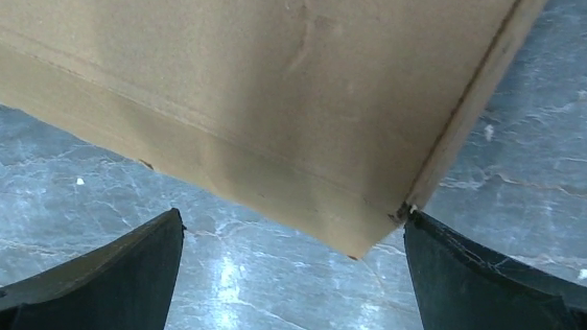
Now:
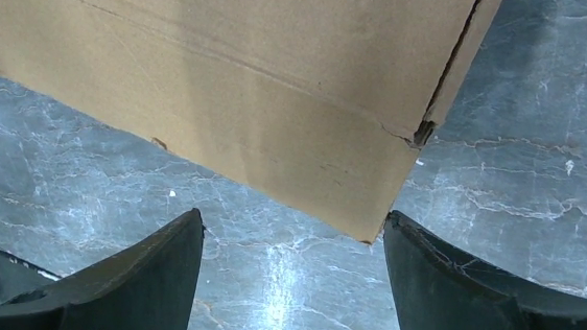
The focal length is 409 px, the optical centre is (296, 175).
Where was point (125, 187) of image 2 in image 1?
[26, 177]
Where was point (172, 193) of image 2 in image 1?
[80, 181]
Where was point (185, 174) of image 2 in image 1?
[92, 159]
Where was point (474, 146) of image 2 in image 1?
hidden
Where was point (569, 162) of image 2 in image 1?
[489, 127]
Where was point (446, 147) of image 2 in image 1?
hidden
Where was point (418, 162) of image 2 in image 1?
hidden
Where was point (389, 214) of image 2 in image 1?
on the gripper
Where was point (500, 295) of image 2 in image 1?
on the gripper
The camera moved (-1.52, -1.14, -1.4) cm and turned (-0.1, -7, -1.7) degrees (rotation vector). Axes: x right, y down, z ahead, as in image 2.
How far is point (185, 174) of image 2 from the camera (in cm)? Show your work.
Match in image 1: (92, 159)
Lens distortion: small
With the camera's turn undone = (92, 159) rotated by (0.1, 7, 1.7) degrees = (152, 154)
Parallax in x = 152 - 185 = -33 px
Pixels from centre = 152 - 296 = -144 px
Depth = (focal length × move right - pixels from centre × move ahead) / parallax = (409 × (-1.52) - (-144) × (-1.4)) / (-33) = (-621.68 - 201.6) / (-33) = -823.28 / (-33) = 24.9 cm
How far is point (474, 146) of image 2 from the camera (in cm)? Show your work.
Match in image 1: hidden, so can't triangulate
Depth ≈ 17.4 cm
